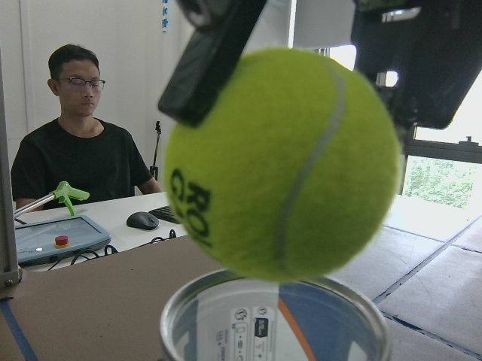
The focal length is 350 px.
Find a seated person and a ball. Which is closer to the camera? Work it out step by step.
Seated person: at (75, 151), depth: about 138.7 cm
Ball: at (282, 162), depth: about 8.2 cm
Comparison: 8.2 < 138.7
Answer: ball
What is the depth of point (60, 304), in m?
0.483
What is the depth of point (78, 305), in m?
0.483
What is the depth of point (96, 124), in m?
1.471
